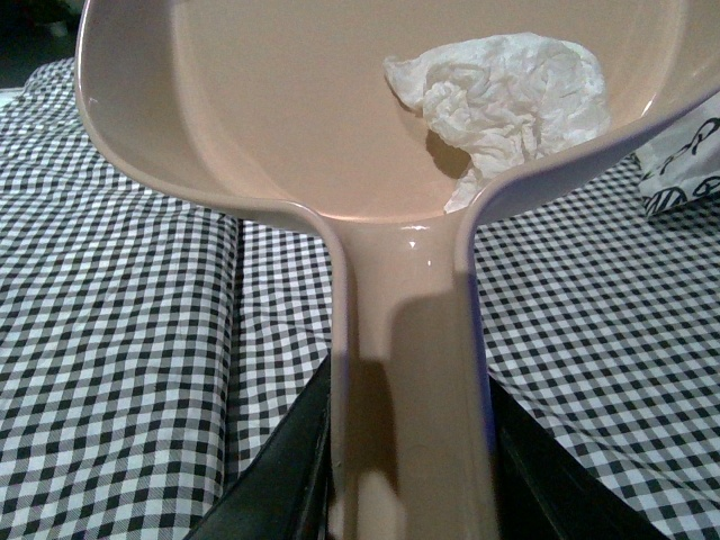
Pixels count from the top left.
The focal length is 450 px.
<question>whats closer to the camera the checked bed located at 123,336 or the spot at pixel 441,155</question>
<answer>spot at pixel 441,155</answer>
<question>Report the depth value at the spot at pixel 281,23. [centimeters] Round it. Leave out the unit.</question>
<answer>19</answer>
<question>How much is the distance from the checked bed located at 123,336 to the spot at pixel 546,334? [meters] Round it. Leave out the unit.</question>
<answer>0.47</answer>
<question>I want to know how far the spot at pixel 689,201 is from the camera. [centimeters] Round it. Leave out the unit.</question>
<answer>70</answer>
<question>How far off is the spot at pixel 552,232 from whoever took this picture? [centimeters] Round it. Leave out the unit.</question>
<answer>67</answer>
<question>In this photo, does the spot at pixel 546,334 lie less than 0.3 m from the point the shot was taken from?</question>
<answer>No.</answer>
